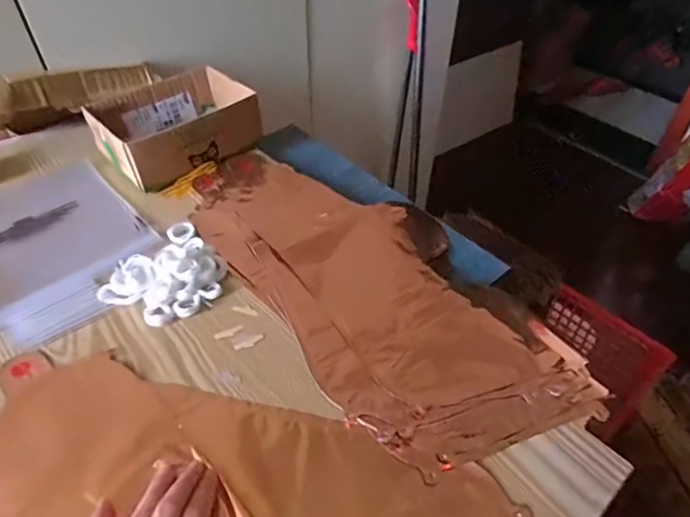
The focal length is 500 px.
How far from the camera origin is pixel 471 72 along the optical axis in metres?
1.66

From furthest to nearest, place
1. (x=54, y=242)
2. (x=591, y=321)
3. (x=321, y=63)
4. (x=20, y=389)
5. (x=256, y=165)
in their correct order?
(x=321, y=63)
(x=591, y=321)
(x=256, y=165)
(x=54, y=242)
(x=20, y=389)

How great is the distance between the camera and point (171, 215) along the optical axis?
57.9 centimetres

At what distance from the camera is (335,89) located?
1079 mm

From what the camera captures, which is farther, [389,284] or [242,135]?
[242,135]

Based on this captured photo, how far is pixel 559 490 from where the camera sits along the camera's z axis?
36.7cm

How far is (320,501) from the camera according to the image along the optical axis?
1.180ft

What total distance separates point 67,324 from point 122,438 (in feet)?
0.46

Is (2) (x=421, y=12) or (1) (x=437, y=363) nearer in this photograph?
(1) (x=437, y=363)

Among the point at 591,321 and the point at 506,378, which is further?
the point at 591,321

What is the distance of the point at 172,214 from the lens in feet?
1.90

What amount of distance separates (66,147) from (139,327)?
0.36 metres

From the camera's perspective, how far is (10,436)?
0.40 meters

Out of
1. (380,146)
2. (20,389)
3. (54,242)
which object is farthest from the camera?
(380,146)

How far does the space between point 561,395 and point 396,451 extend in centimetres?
15.1

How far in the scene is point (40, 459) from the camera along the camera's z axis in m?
0.38

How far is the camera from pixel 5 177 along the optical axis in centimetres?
64.2

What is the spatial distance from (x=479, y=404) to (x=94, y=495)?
30.2 cm

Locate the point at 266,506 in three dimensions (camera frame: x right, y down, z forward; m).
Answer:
(-0.056, 0.177, 0.356)

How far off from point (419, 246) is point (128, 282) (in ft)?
1.00

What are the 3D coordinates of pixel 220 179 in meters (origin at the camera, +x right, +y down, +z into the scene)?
(-0.154, -0.098, 0.615)

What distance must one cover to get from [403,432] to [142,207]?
0.40m

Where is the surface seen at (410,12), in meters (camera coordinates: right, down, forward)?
(0.138, -0.523, 1.056)
